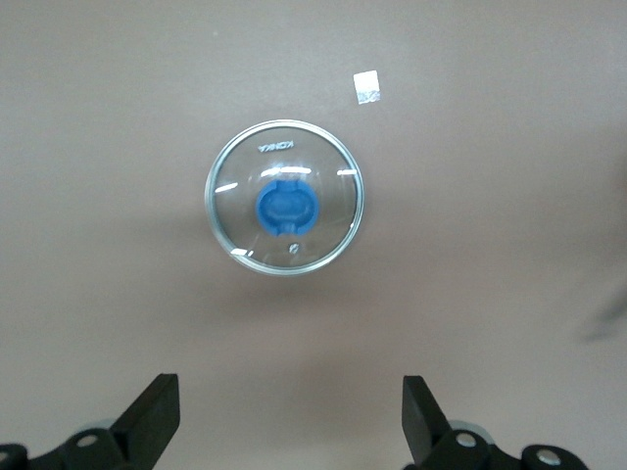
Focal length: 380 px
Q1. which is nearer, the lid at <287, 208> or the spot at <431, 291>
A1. The closer one is the lid at <287, 208>.

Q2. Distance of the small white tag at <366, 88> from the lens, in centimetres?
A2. 39.8 centimetres, roughly.

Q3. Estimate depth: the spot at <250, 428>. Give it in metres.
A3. About 0.501 metres from the camera.

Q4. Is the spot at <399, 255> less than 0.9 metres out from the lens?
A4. Yes

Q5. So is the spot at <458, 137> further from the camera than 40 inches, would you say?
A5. No

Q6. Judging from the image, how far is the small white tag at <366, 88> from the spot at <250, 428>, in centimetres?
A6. Roughly 44.5 centimetres in a straight line.

